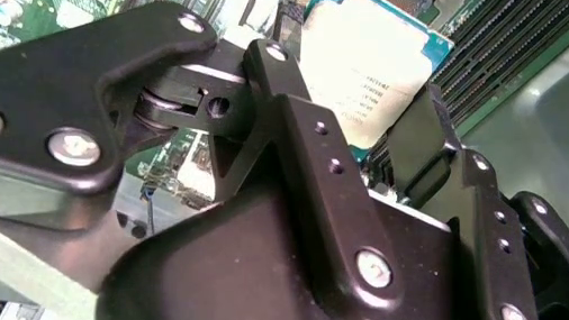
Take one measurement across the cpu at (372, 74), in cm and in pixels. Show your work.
Physical size ≈ 3.9 cm
Opposite edges: (302, 30), (410, 99)
Size in pixels = √((410 - 302)² + (99 - 30)²) = 128 px
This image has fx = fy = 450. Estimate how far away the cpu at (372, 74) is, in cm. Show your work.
Depth = focal length · physical size / size in pixels = 450 · 3.9 / 128 = 13.7 cm
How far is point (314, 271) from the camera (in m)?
0.063
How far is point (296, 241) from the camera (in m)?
0.067
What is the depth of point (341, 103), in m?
0.137
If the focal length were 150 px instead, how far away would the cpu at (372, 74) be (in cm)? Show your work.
Depth = focal length · physical size / size in pixels = 150 · 3.9 / 128 = 4.6 cm
